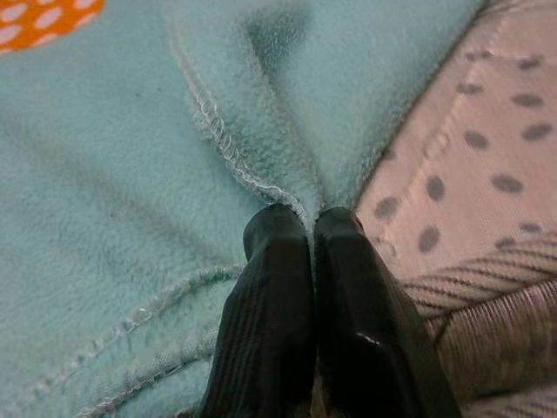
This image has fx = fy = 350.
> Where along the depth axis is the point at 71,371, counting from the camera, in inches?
It's roughly 3.3in from the lens.
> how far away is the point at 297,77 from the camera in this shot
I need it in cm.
The point at 297,77 sits about 11.1cm away.
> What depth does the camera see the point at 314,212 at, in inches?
It's 3.7in away.
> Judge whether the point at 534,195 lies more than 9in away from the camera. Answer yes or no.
no
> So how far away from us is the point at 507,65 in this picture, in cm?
I'd say 11.2cm.
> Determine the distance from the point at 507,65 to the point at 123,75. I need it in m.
That's roughly 0.130m.
